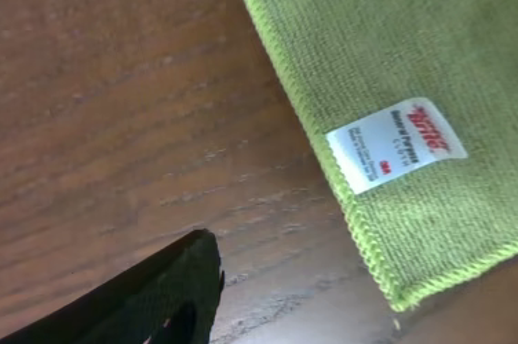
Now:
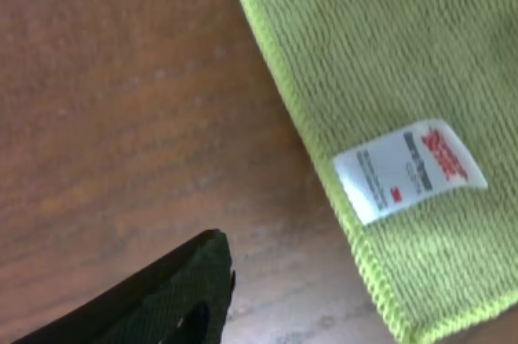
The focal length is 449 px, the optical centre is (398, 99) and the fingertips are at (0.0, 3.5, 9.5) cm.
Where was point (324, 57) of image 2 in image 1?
[318, 43]
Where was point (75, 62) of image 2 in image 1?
[89, 50]
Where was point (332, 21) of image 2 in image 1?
[325, 10]
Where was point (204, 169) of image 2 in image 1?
[210, 146]
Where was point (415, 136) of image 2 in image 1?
[402, 114]
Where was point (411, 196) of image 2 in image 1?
[399, 168]
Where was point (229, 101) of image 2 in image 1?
[232, 83]
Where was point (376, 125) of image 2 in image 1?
[367, 104]
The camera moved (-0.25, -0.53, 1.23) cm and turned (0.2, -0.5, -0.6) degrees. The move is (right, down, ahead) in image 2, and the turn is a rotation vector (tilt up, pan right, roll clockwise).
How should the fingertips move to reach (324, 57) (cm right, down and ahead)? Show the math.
Same point in image 1: (318, 43)
Lens distortion: small
With the camera's turn undone = (318, 43) rotated by (-0.2, 0.5, 0.6) degrees = (323, 44)
Disparity in y = 44 - 57 = -13 px
Pixels from centre = 44 - 99 = -55 px
Depth = (focal length * move down - pixels from centre * move ahead) / disparity = (449 * (-0.53) - (-55) * 1.23) / (-13) = (-237.97 - (-67.65)) / (-13) = -170.32 / (-13) = 13.1 cm
Right of the camera = (x - centre x) * depth / focal length = (324 - 398) * 13.1 / 449 = -2.2 cm
Down from the camera = (y - centre y) * depth / focal length = (57 - 99) * 13.1 / 449 = -1.2 cm
From the fingertips = (right, down, depth) - fingertips = (-2.2, -1.2, 13.1) - (0.0, 3.5, 9.5) = (-2.2, -4.7, 3.6) cm
Between the fingers? no
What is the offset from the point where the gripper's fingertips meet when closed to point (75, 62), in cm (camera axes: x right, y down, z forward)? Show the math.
Same point in image 1: (89, 50)
Lens distortion: small
With the camera's turn undone = (89, 50) rotated by (-0.2, 0.5, 0.6) degrees = (95, 49)
Disparity in x = 95 - 75 = 20 px
Pixels from centre = 95 - 398 = -303 px
Depth = (focal length * move right - pixels from centre * move ahead) / disparity = (449 * (-0.25) - (-303) * 1.23) / 20 = (-112.25 - (-372.69)) / 20 = 260.44 / 20 = 13.0 cm
Right of the camera ≈ -9.5 cm
Down from the camera ≈ -1.1 cm
From the fingertips = (right, down, depth) - fingertips = (-9.5, -1.1, 13.0) - (0.0, 3.5, 9.5) = (-9.5, -4.6, 3.5) cm
Between the fingers? no
